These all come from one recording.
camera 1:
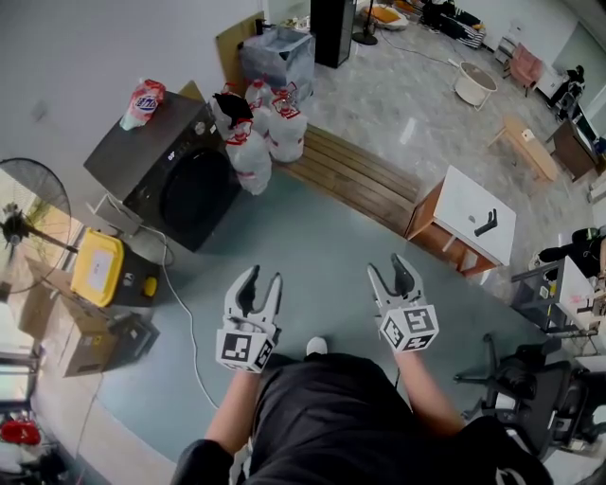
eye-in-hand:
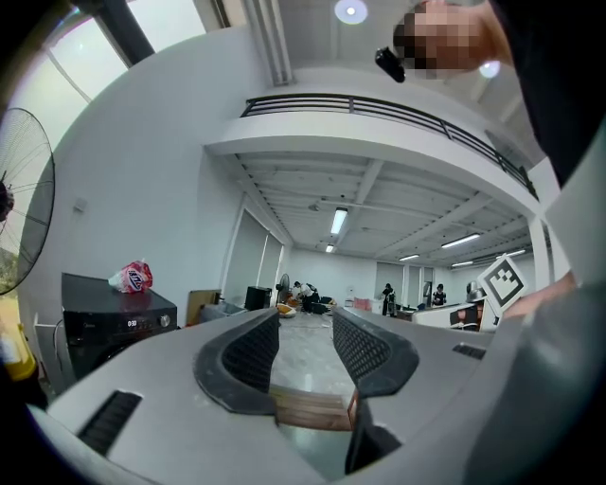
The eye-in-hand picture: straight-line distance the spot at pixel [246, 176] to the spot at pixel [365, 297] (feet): 19
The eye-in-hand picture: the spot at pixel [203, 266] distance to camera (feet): 6
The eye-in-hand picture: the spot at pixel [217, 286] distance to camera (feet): 7
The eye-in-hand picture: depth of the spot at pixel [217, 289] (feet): 7
